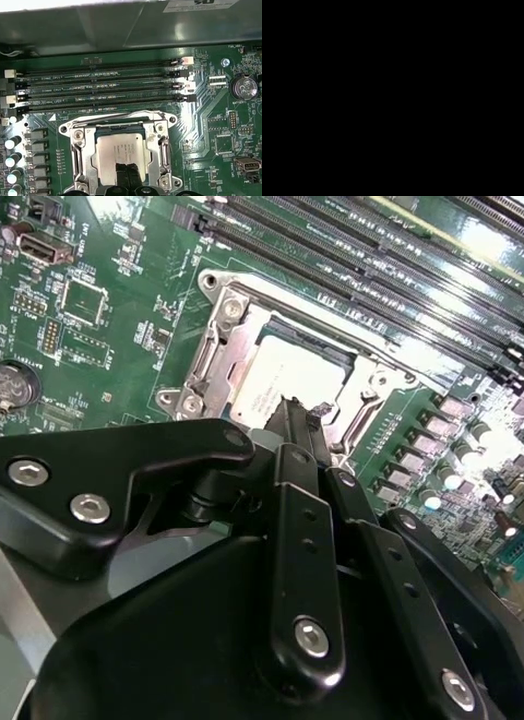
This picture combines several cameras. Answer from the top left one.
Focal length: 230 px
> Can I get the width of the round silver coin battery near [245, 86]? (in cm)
~2.3 centimeters
